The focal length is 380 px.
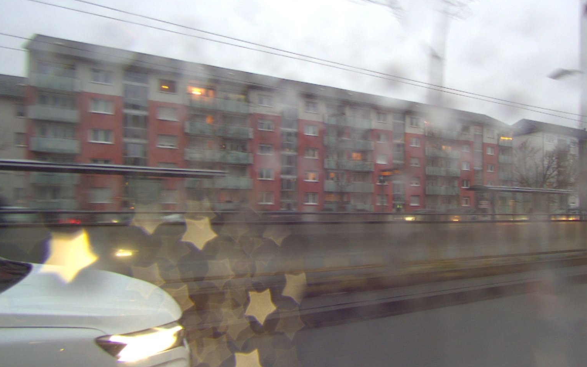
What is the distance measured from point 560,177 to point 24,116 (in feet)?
224

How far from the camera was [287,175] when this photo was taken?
4414cm

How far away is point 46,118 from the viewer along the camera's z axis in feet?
117

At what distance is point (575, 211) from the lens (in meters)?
8.71

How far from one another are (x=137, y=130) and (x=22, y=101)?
10.2 meters

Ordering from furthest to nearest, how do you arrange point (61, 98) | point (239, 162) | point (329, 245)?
point (239, 162), point (61, 98), point (329, 245)

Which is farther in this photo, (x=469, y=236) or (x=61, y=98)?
(x=61, y=98)

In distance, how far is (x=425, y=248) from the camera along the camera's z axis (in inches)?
282

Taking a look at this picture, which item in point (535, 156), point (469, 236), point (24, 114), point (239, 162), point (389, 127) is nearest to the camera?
point (469, 236)

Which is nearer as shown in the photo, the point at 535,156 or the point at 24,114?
the point at 24,114

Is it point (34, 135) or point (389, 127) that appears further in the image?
point (389, 127)

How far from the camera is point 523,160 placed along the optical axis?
6687 cm

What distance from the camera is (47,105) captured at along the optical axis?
118ft

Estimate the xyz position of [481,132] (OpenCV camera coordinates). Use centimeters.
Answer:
(2965, -773, 5815)

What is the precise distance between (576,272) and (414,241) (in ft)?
12.5

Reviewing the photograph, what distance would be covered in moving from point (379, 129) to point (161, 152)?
1061 inches

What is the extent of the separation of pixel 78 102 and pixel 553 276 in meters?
38.6

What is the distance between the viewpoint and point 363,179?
49557 mm

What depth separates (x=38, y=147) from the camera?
34481 mm

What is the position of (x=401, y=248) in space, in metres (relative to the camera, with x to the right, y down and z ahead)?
(1.85, 1.07, 6.35)

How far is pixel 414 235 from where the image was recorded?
644cm

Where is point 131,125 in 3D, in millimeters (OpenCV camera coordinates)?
(-15282, -5238, 37693)

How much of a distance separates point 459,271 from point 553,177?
215 feet
